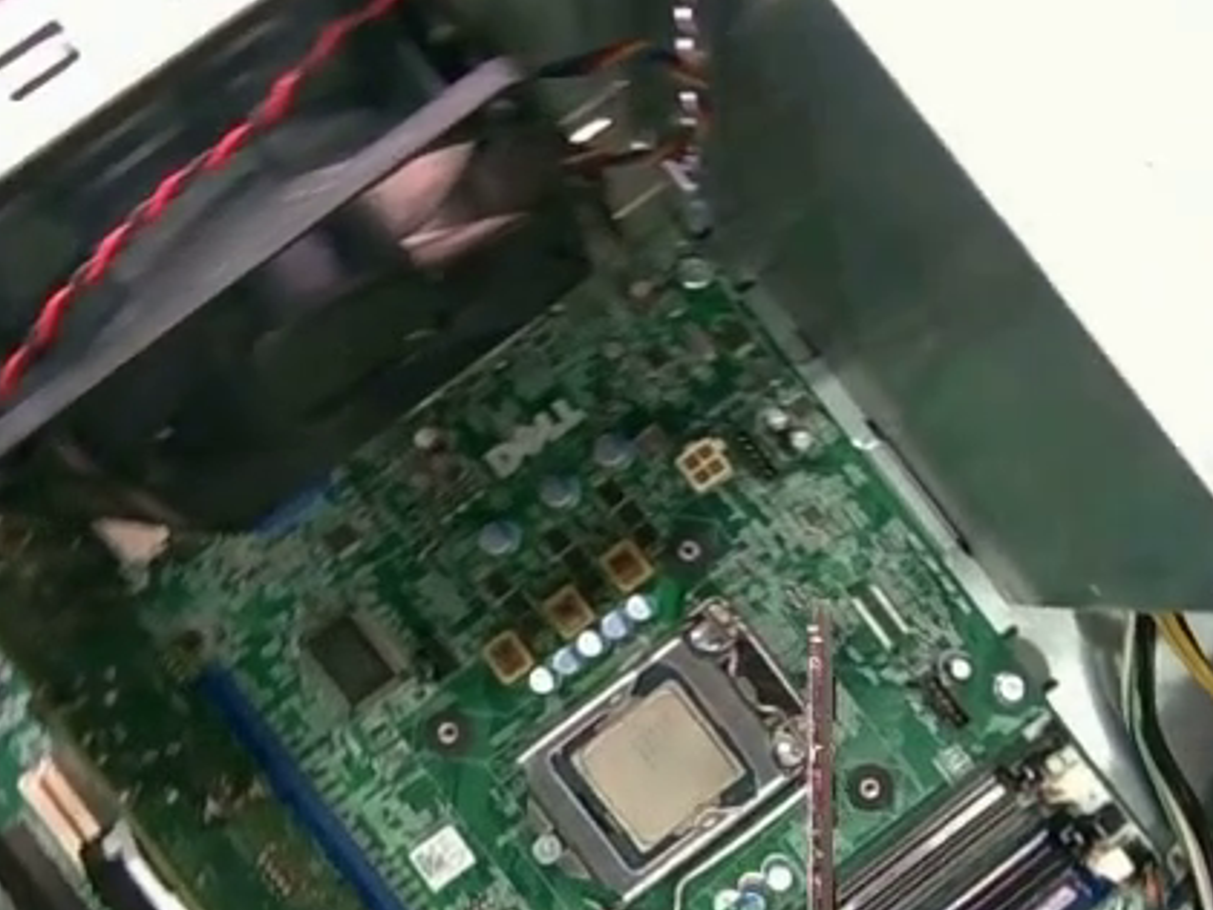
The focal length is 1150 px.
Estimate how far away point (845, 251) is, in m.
0.22
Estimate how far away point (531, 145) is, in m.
0.17
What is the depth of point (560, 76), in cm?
20.8
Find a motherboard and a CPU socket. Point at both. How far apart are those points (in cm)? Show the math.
Motherboard: pixel (378, 810), depth ≈ 28.3 cm
CPU socket: pixel (655, 770), depth ≈ 28.0 cm
Gap in the image plane ≈ 7.0 cm
Depth gap = 28.3 - 28.0 = 0.3 cm
Distance = √(gap in the image plane² + depth gap²) = √(7.0² + 0.3²) = 7.0 cm
